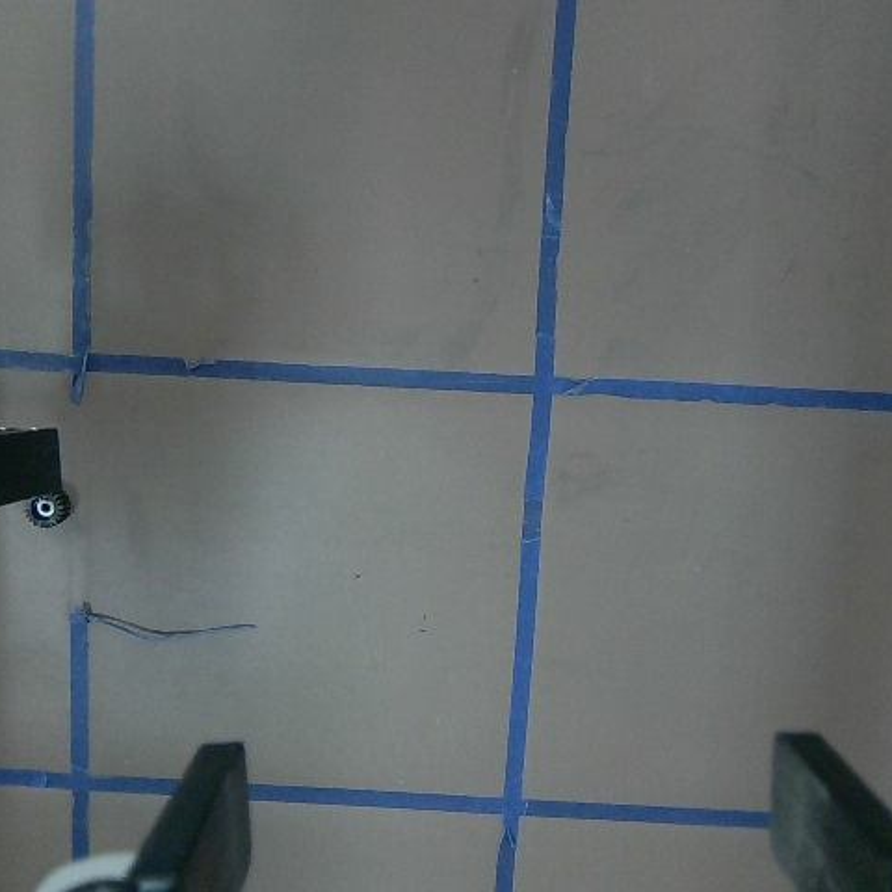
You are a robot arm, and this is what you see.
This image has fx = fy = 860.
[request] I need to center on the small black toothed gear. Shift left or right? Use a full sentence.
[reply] To reach the small black toothed gear, the hand has to go left.
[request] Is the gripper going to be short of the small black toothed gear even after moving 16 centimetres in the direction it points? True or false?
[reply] true
